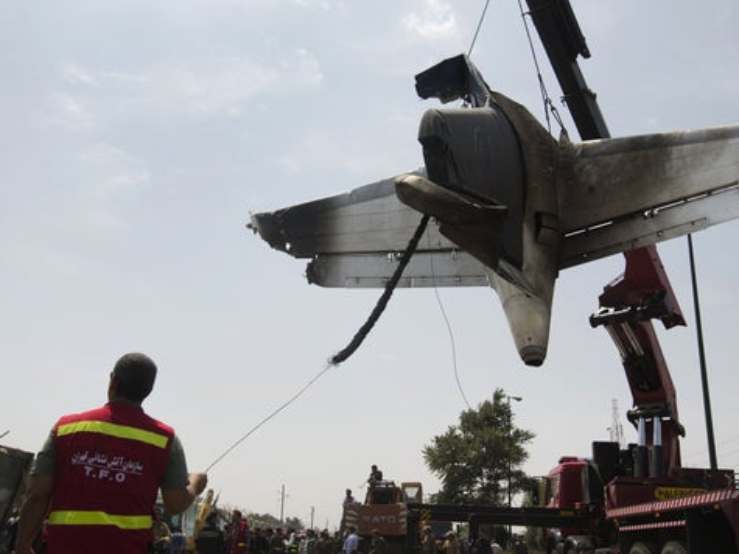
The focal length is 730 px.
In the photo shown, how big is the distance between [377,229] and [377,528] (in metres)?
13.9

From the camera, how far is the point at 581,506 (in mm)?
14189

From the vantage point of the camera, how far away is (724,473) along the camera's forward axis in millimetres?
12109

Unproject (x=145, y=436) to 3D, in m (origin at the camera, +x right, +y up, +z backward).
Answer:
(-1.06, -0.76, -3.62)

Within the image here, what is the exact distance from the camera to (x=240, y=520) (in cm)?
1851

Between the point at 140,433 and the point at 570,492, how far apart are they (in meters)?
12.9

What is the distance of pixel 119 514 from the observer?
345 cm

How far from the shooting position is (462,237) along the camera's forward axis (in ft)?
24.8

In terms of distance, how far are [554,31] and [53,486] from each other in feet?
36.5

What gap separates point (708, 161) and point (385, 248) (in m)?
4.60

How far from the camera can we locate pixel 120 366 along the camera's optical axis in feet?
12.4

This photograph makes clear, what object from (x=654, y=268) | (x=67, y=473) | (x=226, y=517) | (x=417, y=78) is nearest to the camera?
(x=67, y=473)

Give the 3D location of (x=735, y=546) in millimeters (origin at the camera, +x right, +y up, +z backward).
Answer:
(4468, -3300, -8549)

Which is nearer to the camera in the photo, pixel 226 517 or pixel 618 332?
pixel 618 332

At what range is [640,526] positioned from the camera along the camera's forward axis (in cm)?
1096

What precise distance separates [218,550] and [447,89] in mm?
10686

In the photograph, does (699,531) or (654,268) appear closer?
(699,531)

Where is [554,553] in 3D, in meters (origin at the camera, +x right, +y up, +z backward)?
(3.93, -5.85, -15.18)

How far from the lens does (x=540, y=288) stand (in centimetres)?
825

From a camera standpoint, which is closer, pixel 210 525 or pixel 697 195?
pixel 697 195

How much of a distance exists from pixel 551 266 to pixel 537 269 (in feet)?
0.95

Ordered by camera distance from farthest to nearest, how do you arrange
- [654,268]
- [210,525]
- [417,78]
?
[210,525]
[654,268]
[417,78]

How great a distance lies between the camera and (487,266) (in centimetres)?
803
